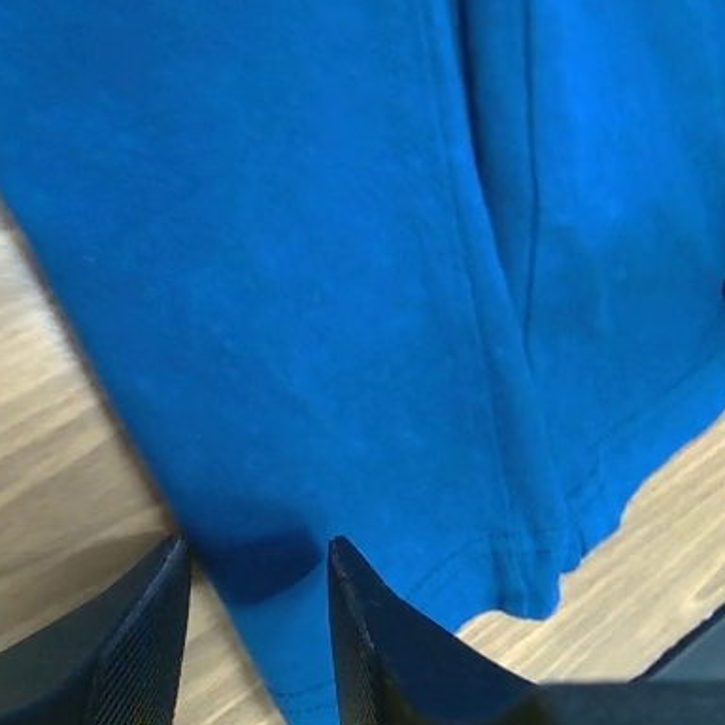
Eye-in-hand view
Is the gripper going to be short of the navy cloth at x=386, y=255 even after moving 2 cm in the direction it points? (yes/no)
yes
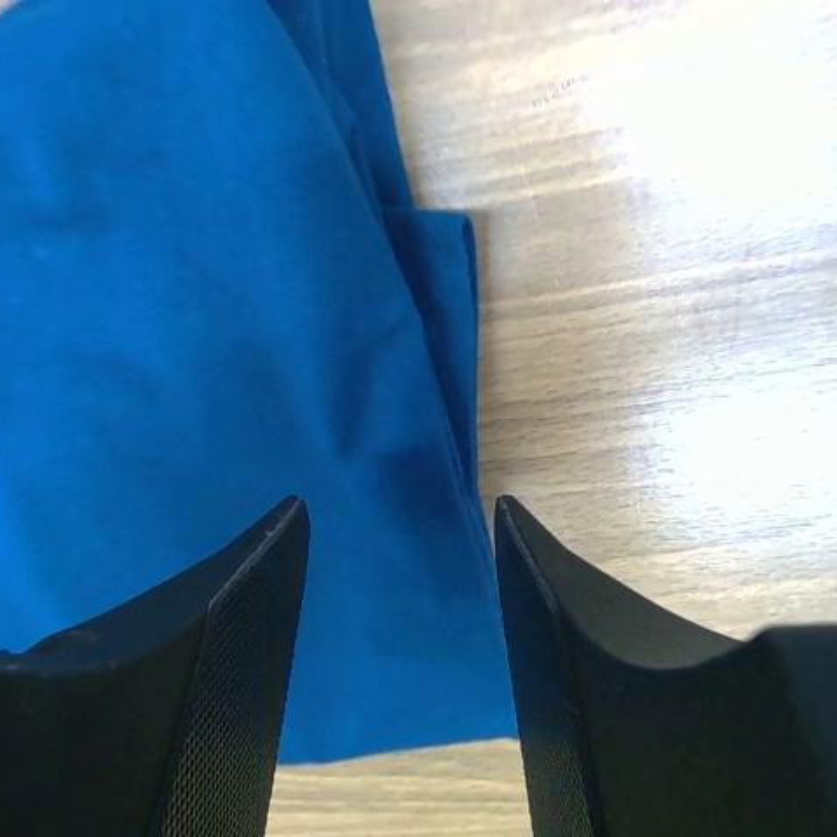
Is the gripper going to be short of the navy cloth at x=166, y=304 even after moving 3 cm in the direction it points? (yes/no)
yes
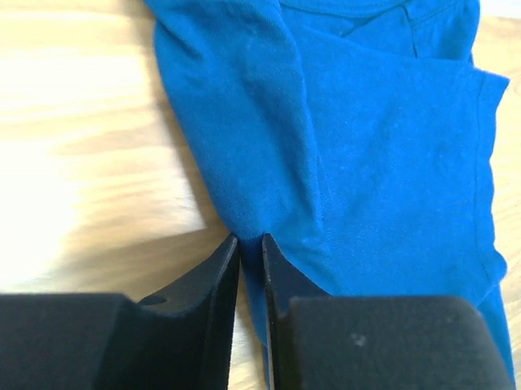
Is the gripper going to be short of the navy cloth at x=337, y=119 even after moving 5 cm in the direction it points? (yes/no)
yes
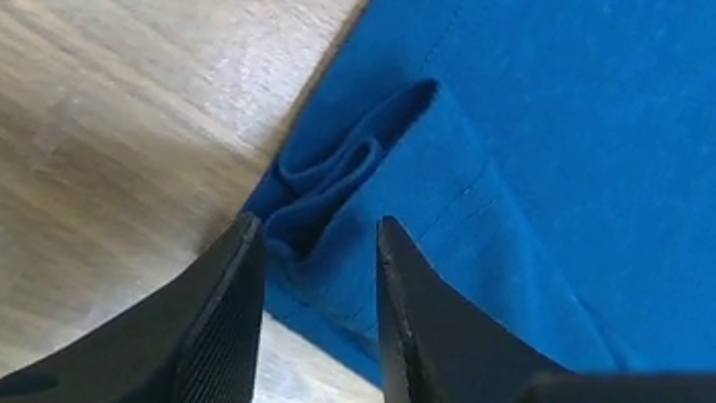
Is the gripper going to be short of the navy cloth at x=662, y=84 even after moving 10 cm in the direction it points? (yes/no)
no
